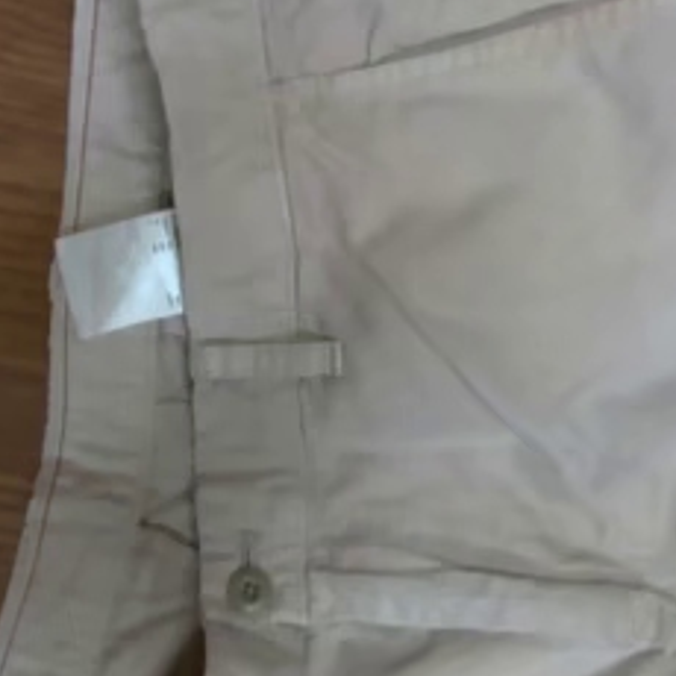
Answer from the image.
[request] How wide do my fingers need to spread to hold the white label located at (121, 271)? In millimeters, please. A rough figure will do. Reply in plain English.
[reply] The width across the white label located at (121, 271) works out to 43 mm.
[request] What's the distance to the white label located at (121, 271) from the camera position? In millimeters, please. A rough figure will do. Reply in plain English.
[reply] Looking through the camera, the white label located at (121, 271) is about 348 mm away.
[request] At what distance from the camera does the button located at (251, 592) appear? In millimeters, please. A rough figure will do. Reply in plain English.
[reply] Seen from the camera, the button located at (251, 592) lies at a depth of 368 mm.
